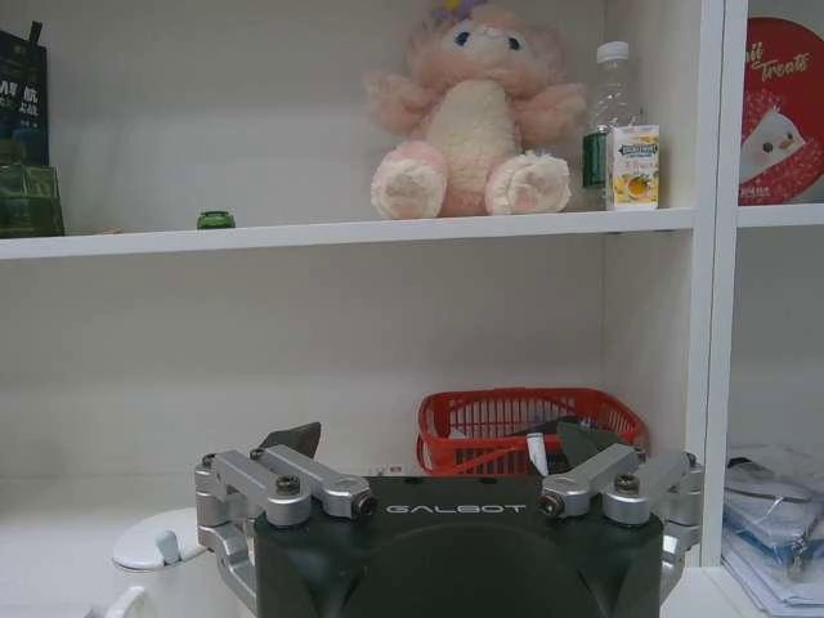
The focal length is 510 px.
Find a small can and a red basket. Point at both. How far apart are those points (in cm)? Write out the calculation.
Small can: pixel (213, 219), depth ≈ 54.7 cm
Red basket: pixel (487, 417), depth ≈ 71.2 cm
Gap in the image plane ≈ 40.4 cm
Depth gap = 71.2 − 54.7 = 16.5 cm
Distance = √(gap in the image plane² + depth gap²) = √(40.4² + 16.5²) = 43.6 cm
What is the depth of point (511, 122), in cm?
55.7
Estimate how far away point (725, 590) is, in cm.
46.1
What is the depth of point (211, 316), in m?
0.719
